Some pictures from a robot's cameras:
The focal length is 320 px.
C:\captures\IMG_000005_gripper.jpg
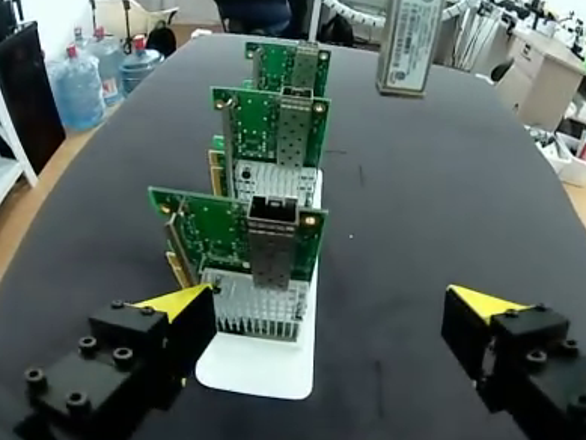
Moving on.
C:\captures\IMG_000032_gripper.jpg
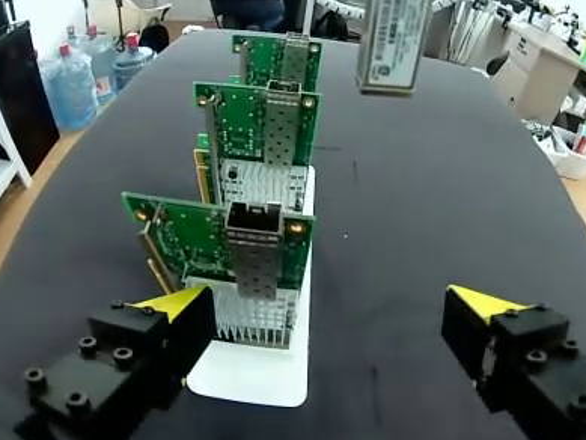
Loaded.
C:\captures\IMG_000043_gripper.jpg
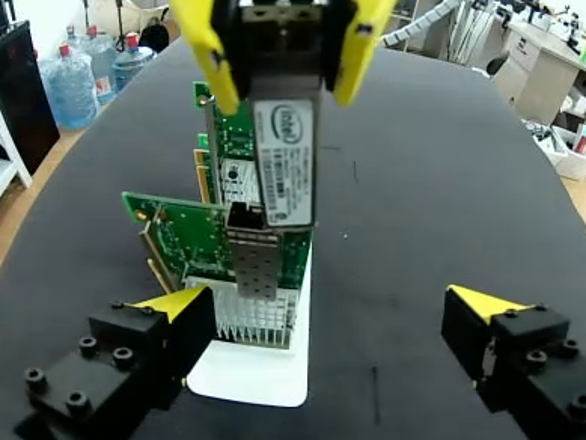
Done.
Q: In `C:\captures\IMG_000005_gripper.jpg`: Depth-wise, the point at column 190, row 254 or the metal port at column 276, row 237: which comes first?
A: metal port at column 276, row 237
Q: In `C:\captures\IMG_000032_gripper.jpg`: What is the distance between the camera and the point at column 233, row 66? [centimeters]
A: 47.1
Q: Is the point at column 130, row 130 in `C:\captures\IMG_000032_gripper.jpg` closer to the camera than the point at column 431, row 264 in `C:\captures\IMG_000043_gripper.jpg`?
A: No
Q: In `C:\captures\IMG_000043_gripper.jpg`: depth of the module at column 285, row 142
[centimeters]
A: 6.0
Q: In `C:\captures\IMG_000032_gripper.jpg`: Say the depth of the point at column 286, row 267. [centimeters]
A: 12.0
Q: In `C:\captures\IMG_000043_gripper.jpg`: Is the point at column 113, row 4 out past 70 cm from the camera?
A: Yes
